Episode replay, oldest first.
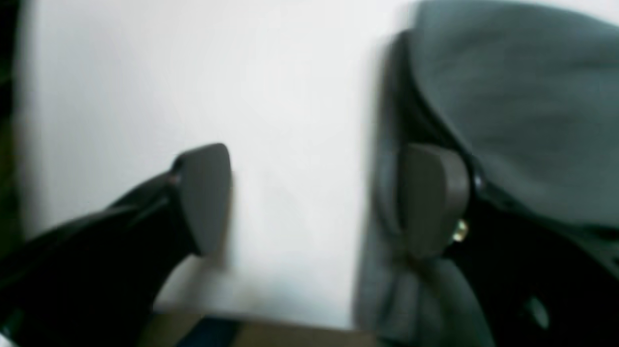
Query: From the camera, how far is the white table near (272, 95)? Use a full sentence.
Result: The white table near (272, 95) sits 0.128m from the camera.
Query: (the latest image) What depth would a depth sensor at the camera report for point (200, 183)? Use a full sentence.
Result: The distance between the camera and point (200, 183) comes out to 0.086m.
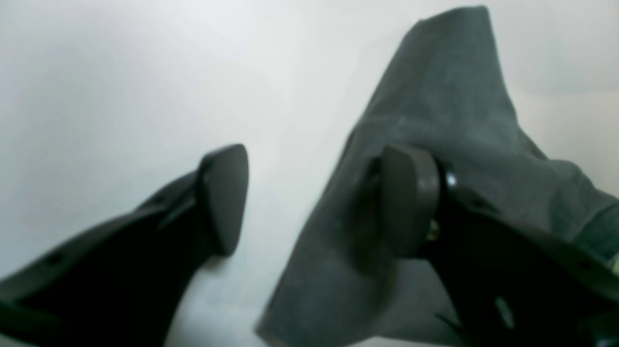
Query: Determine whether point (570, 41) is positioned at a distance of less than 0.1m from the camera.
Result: nope
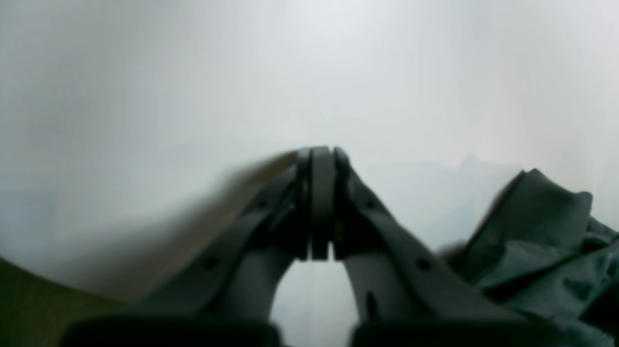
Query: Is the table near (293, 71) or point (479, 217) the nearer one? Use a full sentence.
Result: For the table near (293, 71) versus point (479, 217), closer to the camera is the table near (293, 71).
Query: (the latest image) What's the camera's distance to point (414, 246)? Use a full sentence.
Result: The camera is separated from point (414, 246) by 0.068m.
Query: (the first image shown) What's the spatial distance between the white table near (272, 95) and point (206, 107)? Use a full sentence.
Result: Measured point to point, the white table near (272, 95) and point (206, 107) are 0.035m apart.
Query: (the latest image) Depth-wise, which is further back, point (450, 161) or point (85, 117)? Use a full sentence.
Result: Between point (450, 161) and point (85, 117), the object deeper in the scene is point (450, 161).
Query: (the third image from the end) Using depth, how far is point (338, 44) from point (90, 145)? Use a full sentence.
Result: The vector from point (338, 44) to point (90, 145) has a length of 0.143m.
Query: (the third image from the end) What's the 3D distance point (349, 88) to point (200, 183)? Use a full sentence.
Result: The straight-line distance between point (349, 88) and point (200, 183) is 0.074m.
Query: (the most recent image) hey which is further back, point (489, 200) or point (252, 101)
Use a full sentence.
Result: Ranking point (489, 200) and point (252, 101) by depth, the farther comes out as point (489, 200).
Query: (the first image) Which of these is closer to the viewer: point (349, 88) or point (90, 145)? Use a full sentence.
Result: Of point (349, 88) and point (90, 145), the shallower in depth is point (349, 88).
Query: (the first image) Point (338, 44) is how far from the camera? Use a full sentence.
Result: The distance between the camera and point (338, 44) comes out to 0.117m.
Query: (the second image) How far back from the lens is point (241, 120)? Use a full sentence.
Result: The depth of point (241, 120) is 0.118m.
